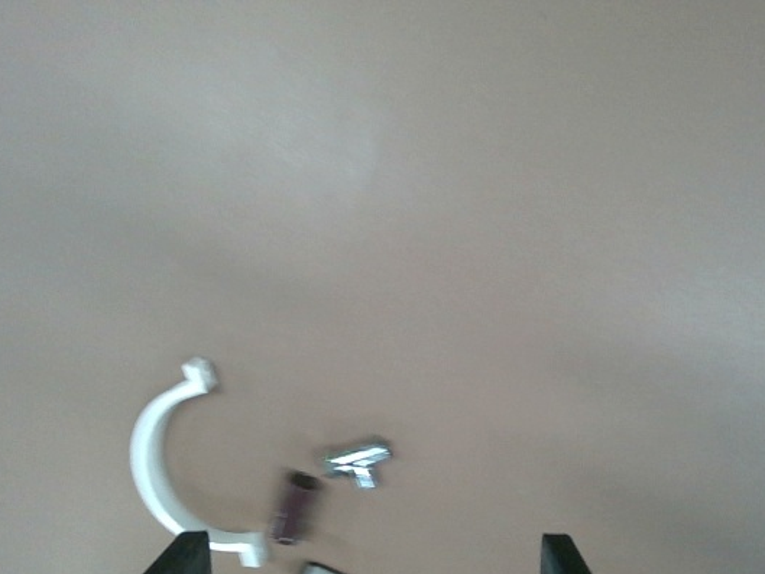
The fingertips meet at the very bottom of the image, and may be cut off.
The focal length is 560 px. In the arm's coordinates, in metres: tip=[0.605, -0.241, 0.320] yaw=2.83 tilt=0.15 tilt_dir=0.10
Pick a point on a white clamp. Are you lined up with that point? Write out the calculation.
White clamp: pixel (155, 466)
Spot straight below the gripper: (449, 370)
Error right in the image ≈ -0.282 m
Error up in the image ≈ -0.094 m
Image right, in the arm's axes = (cos(yaw), sin(yaw)) = (cos(2.83), sin(2.83)) = (-0.952, 0.307)
Image up, in the arm's axes = (-sin(yaw), cos(yaw)) = (-0.307, -0.952)
Move = error right * image right + error up * image up = -0.282 * (-0.952, 0.307) + (-0.094) * (-0.307, -0.952) = (0.297, 0.003) m
Goal = tip + move = (0.605, -0.241) + (0.297, 0.003) = (0.902, -0.238) m
Length of the move = sqrt(0.297^2 + 0.003^2) = 0.297 m
Lined up (within 0.02 m)? 0.297 >= 0.02, so no
